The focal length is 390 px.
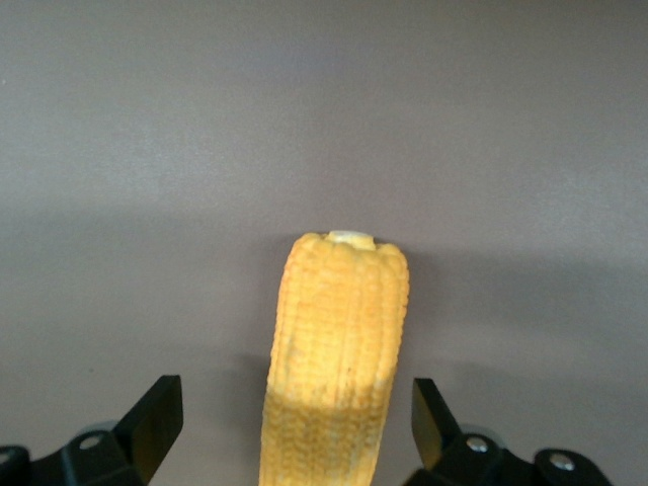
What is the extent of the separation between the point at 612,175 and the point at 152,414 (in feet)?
0.67

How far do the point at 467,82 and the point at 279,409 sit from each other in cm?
15.7

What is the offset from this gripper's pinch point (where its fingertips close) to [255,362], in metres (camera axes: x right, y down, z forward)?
(-0.024, -0.002, 0.025)

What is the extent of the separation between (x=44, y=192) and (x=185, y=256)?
7.9 centimetres

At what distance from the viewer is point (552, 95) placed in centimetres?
16.9

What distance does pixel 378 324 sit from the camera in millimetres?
141

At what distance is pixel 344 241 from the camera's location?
148 mm

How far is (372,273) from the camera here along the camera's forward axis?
141 mm

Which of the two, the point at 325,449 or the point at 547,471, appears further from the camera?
the point at 325,449

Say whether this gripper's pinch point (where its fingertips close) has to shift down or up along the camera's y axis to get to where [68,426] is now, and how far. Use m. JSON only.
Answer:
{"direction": "down", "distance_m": 0.034}

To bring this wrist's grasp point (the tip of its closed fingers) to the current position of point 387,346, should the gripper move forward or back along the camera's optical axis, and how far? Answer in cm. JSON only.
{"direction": "back", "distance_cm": 1.9}

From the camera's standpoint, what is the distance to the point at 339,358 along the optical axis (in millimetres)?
139

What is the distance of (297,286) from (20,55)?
18.0cm

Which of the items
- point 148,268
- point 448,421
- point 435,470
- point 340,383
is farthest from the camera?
point 148,268

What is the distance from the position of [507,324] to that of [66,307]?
21.4 cm

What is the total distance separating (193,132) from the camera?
0.18 meters

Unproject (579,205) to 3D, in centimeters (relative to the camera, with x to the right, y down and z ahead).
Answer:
(11.1, -1.7, 17.1)

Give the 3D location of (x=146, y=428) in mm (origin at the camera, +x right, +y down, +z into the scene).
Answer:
(-56, 57, 120)

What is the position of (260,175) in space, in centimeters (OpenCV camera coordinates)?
(-3.1, -3.2, 18.2)

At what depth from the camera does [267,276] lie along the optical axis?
7.30 inches

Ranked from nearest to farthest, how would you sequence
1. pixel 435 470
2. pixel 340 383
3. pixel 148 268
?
pixel 435 470, pixel 340 383, pixel 148 268

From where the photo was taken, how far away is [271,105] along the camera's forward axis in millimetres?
179

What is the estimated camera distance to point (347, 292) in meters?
0.14

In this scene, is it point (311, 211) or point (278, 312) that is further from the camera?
point (311, 211)

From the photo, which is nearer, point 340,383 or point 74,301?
point 340,383

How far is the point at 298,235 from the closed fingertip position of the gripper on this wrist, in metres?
0.07
